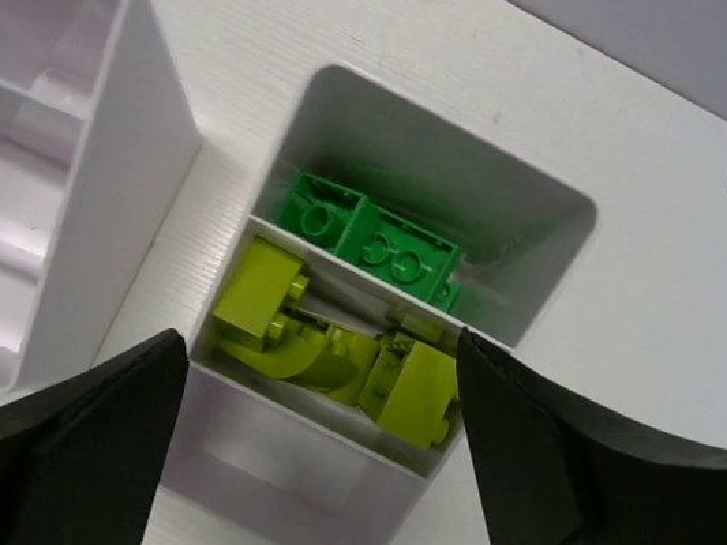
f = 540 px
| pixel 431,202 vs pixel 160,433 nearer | Pixel 160,433 |
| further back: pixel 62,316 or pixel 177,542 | Pixel 177,542 |
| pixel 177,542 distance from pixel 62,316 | 0.129 metres |
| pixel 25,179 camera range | 0.260 metres |
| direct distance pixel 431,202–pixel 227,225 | 0.119 metres |
